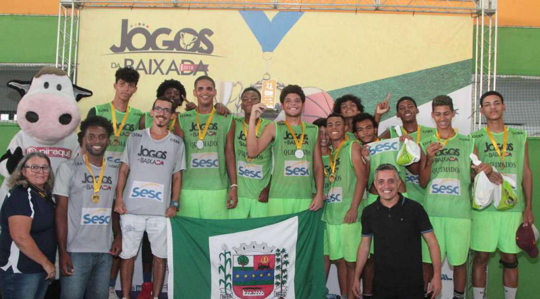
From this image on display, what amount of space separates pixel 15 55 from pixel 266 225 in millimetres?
4452

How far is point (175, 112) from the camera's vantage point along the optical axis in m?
4.72

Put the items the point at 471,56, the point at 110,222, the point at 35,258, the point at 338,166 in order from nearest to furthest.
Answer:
1. the point at 35,258
2. the point at 110,222
3. the point at 338,166
4. the point at 471,56

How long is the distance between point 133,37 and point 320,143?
294 cm

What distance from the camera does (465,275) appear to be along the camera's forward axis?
4281mm

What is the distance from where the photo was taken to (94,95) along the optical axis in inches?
228

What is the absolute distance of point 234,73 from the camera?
5852 millimetres

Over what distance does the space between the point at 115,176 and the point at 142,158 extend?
0.28m

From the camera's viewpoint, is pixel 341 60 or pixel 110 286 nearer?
pixel 110 286

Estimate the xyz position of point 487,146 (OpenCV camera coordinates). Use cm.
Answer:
(213, -3, 446)

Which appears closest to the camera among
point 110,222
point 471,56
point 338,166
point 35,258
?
point 35,258

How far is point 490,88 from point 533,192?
1471 millimetres

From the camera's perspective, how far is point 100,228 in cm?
369

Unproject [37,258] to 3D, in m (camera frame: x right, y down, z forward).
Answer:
(-1.63, 0.76, 3.19)

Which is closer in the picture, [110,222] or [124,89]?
[110,222]

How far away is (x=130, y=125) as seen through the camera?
15.1ft

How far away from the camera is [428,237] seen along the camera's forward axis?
3.35 meters

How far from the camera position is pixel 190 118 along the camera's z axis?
4570 mm

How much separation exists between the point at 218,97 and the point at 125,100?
1.45m

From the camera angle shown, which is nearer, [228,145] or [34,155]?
[34,155]

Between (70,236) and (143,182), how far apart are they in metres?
0.72

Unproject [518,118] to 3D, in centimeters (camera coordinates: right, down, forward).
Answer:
(371, -47, 679)

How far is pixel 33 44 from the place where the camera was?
6207 millimetres
